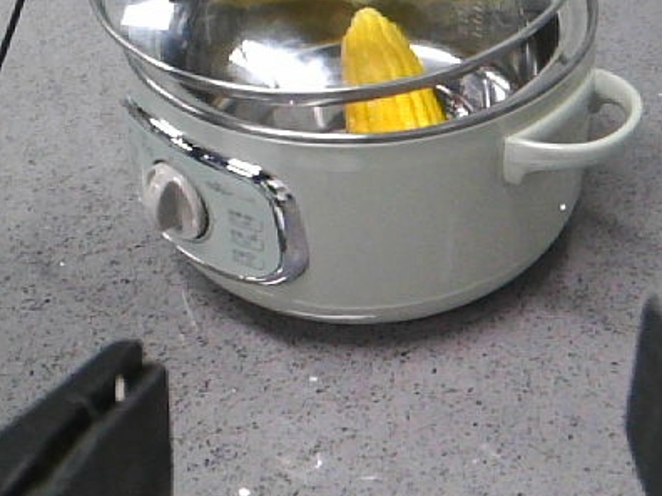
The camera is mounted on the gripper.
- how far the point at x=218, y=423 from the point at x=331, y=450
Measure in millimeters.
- That's roughly 56 millimeters.
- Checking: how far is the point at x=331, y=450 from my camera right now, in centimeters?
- 38.6 centimeters from the camera.
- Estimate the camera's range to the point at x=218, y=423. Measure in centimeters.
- Its depth is about 40.0 centimeters.
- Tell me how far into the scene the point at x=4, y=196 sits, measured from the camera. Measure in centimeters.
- It's 52.6 centimeters away.
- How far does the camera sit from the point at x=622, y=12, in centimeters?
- It's 63.5 centimeters away.
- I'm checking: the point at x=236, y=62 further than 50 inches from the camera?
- No.
